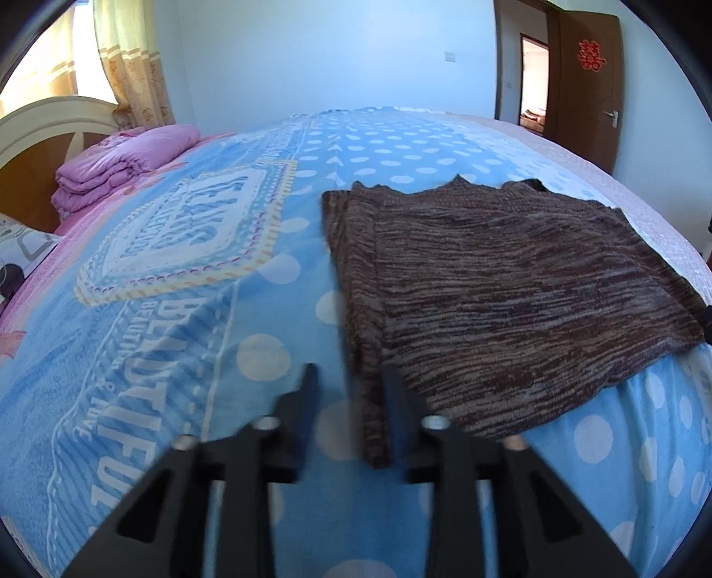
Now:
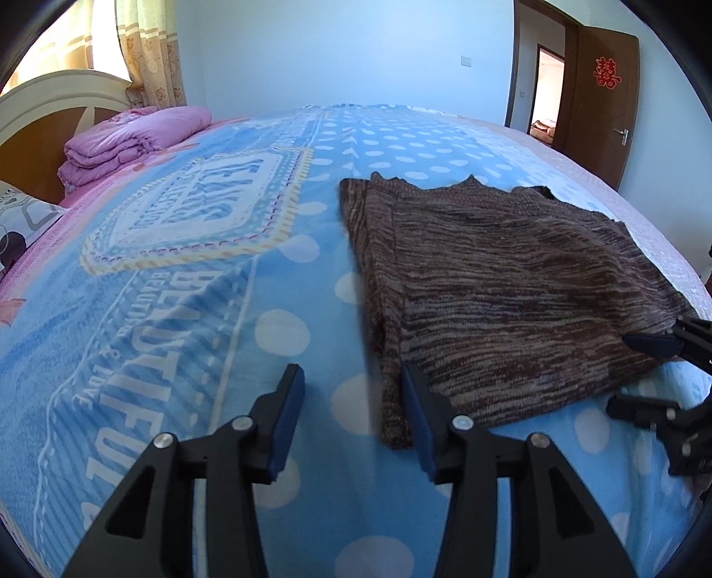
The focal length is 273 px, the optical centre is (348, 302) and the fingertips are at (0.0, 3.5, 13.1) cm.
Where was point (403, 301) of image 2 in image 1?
[383, 319]
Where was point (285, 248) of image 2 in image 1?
[265, 270]
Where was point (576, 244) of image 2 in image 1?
[569, 236]
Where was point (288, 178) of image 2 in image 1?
[272, 195]
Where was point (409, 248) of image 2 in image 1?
[390, 260]
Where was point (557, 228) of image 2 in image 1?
[549, 222]
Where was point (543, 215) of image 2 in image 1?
[533, 210]
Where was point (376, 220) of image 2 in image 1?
[356, 234]
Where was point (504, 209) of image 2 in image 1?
[492, 207]
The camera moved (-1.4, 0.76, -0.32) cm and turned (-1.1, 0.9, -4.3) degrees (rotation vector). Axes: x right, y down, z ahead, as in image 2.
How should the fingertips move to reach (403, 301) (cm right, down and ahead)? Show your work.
Same point in image 1: (383, 319)
Lens distortion: small
Corrected for the turn = (383, 319) rotated by (1.1, -0.9, 4.3) degrees = (377, 316)
Parallax in x = 377 - 403 = -26 px
Pixels from centre = 377 - 348 = 29 px
Depth = (focal length * move right - pixels from centre * move ahead) / parallax = (273 * (-1.4) - 29 * (-0.32)) / (-26) = (-382.2 - (-9.28)) / (-26) = -372.92 / (-26) = 14.3 cm
Right of the camera = (x - centre x) * depth / focal length = (403 - 348) * 14.3 / 273 = 2.9 cm
Down from the camera = (y - centre y) * depth / focal length = (301 - 302) * 14.3 / 273 = -0.1 cm
From the fingertips = (right, down, depth) - fingertips = (2.9, -0.1, 14.3) - (0.0, 3.5, 13.1) = (2.9, -3.6, 1.2) cm
Between the fingers? no
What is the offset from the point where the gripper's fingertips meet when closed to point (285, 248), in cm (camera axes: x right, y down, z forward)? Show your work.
Same point in image 1: (265, 270)
Lens distortion: small
Corrected for the turn = (265, 270) rotated by (1.1, -0.9, 4.3) degrees = (263, 258)
Parallax in x = 263 - 285 = -22 px
Pixels from centre = 263 - 348 = -85 px
Depth = (focal length * move right - pixels from centre * move ahead) / parallax = (273 * (-1.4) - (-85) * (-0.32)) / (-22) = (-382.2 - 27.2) / (-22) = -409.4 / (-22) = 18.6 cm
Right of the camera ~ -4.4 cm
Down from the camera ~ -3.8 cm
From the fingertips = (right, down, depth) - fingertips = (-4.4, -3.8, 18.6) - (0.0, 3.5, 13.1) = (-4.4, -7.3, 5.5) cm
Between the fingers? no
